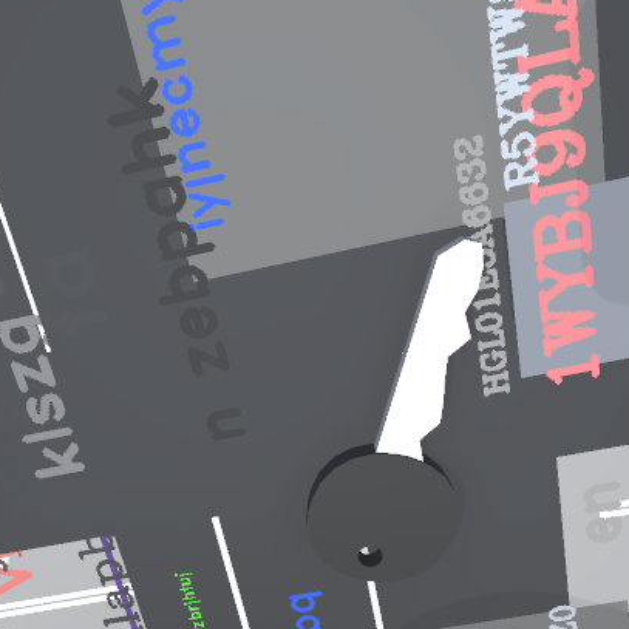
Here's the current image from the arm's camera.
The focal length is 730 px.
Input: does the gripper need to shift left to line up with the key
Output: Nope
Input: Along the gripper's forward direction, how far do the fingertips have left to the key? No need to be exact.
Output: 0.01 metres
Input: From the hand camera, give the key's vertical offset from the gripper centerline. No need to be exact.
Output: Up 0.04 metres
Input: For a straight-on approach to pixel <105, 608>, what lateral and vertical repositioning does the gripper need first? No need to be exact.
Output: Left 0.03 metres; up 0.01 metres
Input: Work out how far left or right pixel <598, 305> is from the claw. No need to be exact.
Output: Right 0.05 metres
